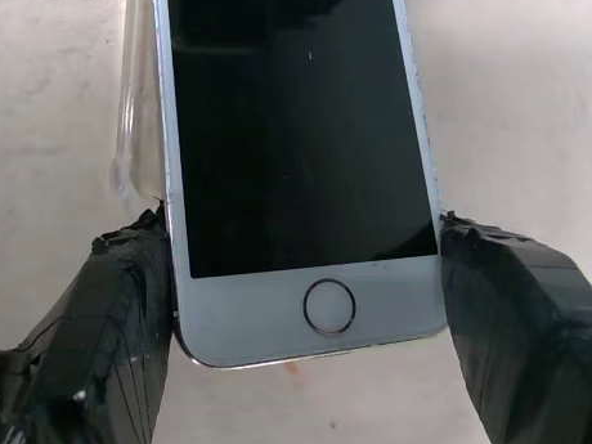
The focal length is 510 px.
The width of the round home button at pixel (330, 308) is 10 millimeters.
